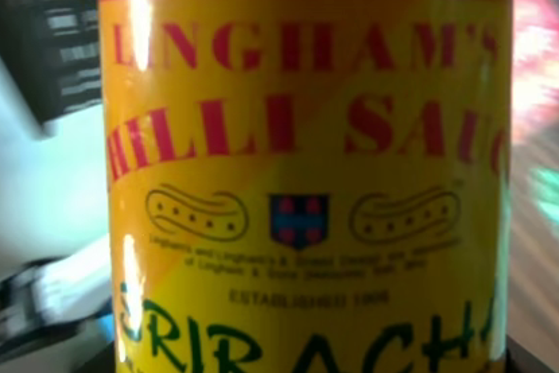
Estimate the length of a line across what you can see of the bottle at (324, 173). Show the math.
Actual size ≈ 5.9 cm
Edge pixels: (108, 173), (507, 173)
Size in the image = 507 - 108 = 399 px
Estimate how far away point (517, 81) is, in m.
0.188
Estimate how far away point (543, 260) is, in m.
0.236
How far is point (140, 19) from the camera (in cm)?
5.6
